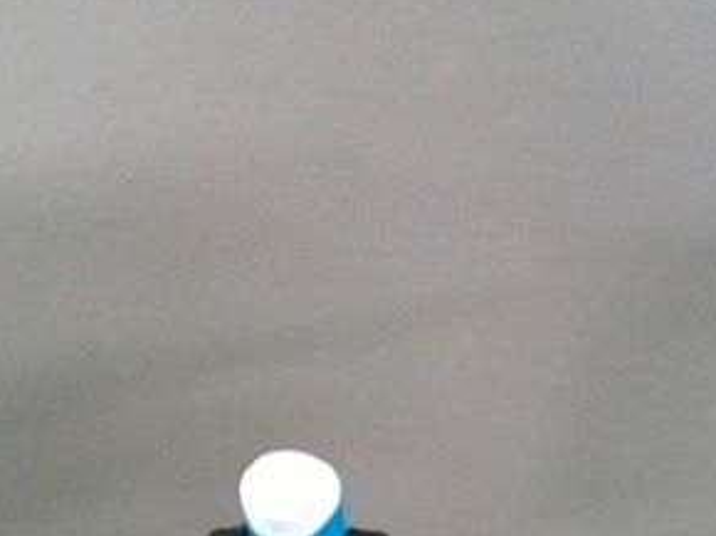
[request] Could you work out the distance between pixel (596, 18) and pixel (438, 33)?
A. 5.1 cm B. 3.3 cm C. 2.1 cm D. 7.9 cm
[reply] A. 5.1 cm
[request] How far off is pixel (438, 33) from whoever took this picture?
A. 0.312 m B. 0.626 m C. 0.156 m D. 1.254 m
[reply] A. 0.312 m
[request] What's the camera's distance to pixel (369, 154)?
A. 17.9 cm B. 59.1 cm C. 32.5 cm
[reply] C. 32.5 cm
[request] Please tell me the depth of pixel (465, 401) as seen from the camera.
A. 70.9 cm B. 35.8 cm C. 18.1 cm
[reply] B. 35.8 cm
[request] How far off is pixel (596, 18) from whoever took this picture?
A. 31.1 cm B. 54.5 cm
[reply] A. 31.1 cm
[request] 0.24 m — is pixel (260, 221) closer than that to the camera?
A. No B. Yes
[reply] A. No
